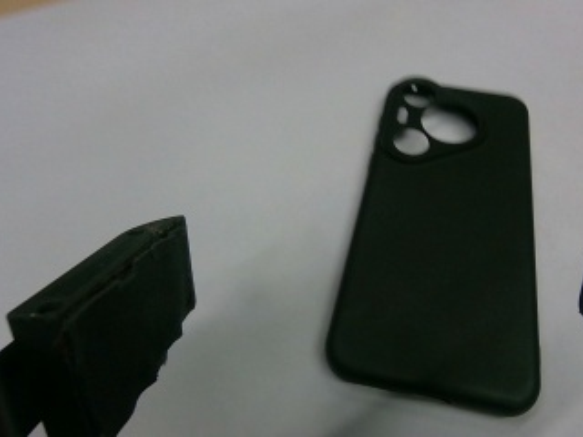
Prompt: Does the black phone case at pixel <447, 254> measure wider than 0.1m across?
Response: no

